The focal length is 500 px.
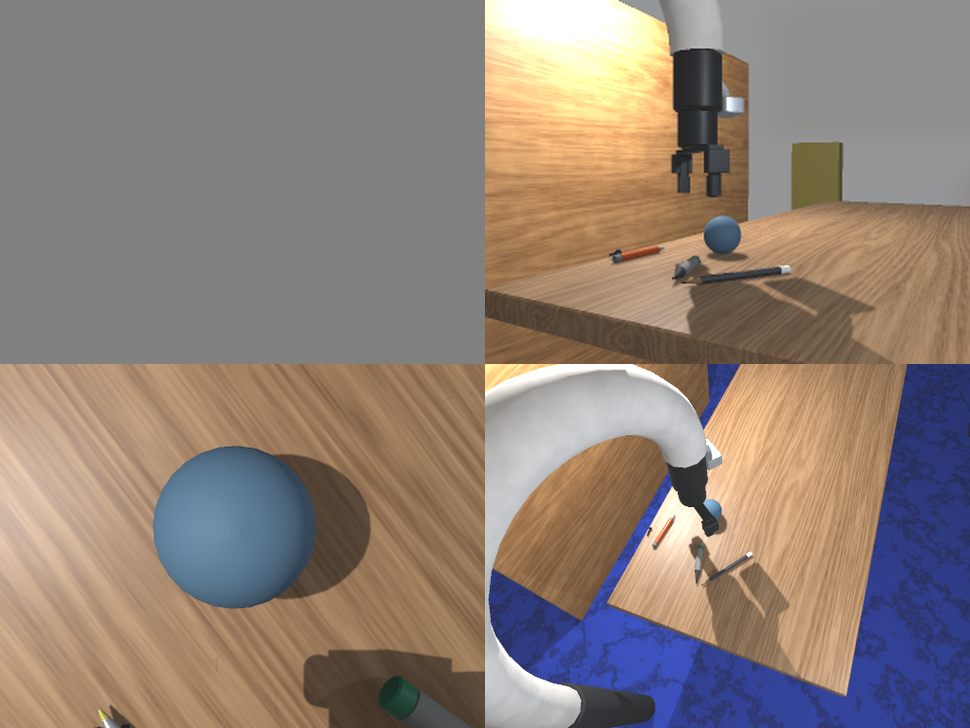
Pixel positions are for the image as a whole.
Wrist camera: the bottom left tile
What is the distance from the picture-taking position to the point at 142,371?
0.200 metres

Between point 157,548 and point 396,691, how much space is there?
4.29 inches

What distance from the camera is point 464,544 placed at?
0.207m

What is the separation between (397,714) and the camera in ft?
0.652

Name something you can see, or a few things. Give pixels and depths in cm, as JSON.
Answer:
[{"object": "ball", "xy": [235, 527], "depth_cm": 14.8}]

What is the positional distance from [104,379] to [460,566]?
6.51 inches

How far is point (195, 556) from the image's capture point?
153 mm

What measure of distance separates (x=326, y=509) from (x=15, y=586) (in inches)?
5.13

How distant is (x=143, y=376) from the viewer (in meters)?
0.200

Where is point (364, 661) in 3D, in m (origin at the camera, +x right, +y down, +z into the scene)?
(0.051, 0.048, 0.210)

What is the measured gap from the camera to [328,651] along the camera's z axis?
209mm

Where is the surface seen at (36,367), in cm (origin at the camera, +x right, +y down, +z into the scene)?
(-8.3, -7.2, 20.0)

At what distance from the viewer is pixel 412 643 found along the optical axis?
21.0 centimetres

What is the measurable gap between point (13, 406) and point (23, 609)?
0.269 feet

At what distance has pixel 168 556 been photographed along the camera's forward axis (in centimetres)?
16.0
